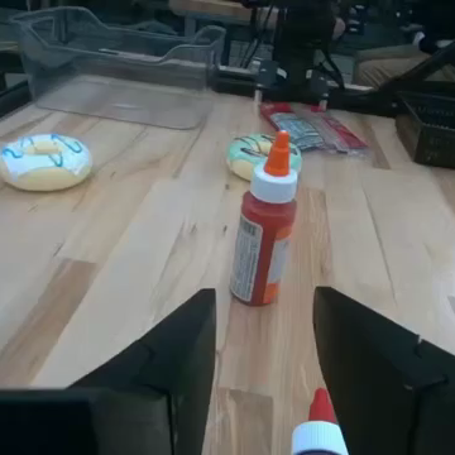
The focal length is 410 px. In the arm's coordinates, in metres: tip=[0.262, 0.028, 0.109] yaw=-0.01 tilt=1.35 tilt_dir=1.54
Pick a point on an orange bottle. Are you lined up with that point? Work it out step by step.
Orange bottle: pixel (268, 202)
Spot straight below the gripper: below the image
Gap right in the image ≈ 0.015 m
Gap up in the image ≈ 0.132 m
Image right, in the arm's axes = (cos(yaw), sin(yaw)) = (cos(-0.01), sin(-0.01)) = (1.000, -0.010)
Image up, in the arm's axes = (-sin(yaw), cos(yaw)) = (0.010, 1.000)
Move = gap right × image right + gap up × image up = 0.015 × (1.000, -0.010) + 0.132 × (0.010, 1.000) = (0.016, 0.132) m
New position = tip + move = (0.262, 0.028) + (0.016, 0.132) = (0.278, 0.160) m
Length of the move = √(0.016² + 0.132²) = 0.133 m
Lined up (within 0.02 m)? 0.133 ≥ 0.02, so no
